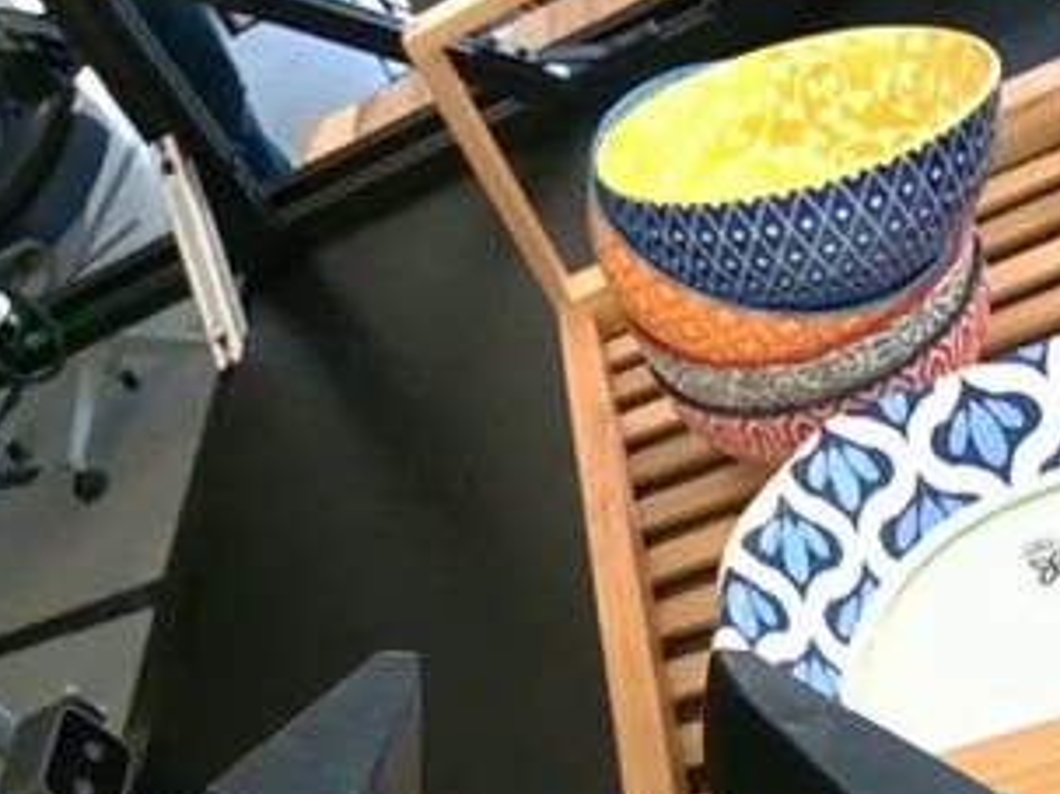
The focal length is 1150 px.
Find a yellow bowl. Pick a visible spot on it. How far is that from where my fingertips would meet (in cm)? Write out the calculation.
Where the fingertips would meet: at (596, 719), depth ≈ 10.9 cm
Yellow bowl: at (809, 110), depth ≈ 37.1 cm
Ahead = object depth - fingertip depth = 37.1 - 10.9 = 26.2 cm
Right of the fingertips ≈ 9.5 cm
Down from the fingertips ≈ -15.4 cm
Straight-line distance = sqrt(ahead^2 + right^2 + down^2) = sqrt(26.2^2 + 9.5^2 + (-15.4)^2) = 31.8 cm
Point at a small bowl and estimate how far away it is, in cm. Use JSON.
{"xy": [753, 435], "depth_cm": 37.8}
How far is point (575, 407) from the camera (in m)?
0.497
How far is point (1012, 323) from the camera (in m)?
0.417
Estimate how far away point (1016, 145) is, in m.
0.473
